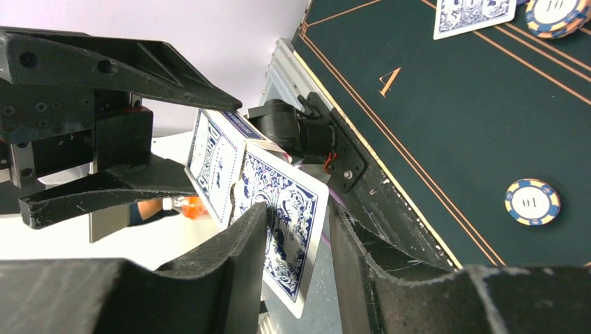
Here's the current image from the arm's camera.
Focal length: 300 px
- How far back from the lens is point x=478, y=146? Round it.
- I'd estimate 0.32 metres.
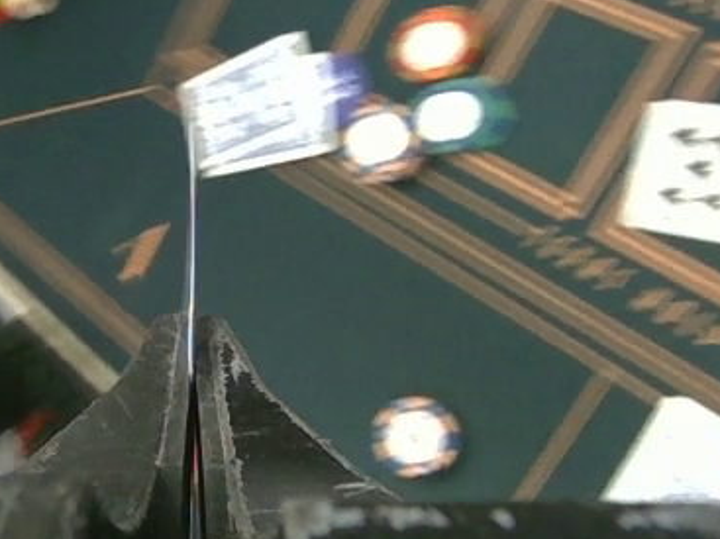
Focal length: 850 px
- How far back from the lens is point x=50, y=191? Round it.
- I'd estimate 0.62 metres.
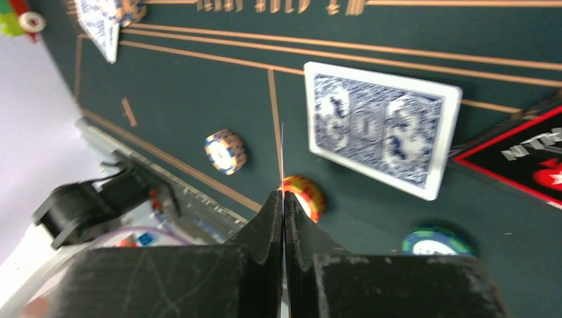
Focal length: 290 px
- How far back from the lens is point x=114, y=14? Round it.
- I'd estimate 0.24 metres.
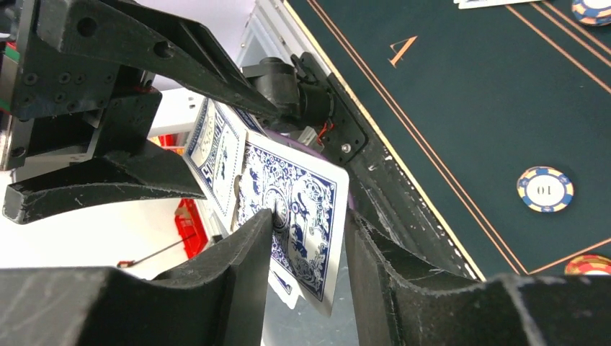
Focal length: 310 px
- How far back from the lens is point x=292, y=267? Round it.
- I'd estimate 0.14 metres.
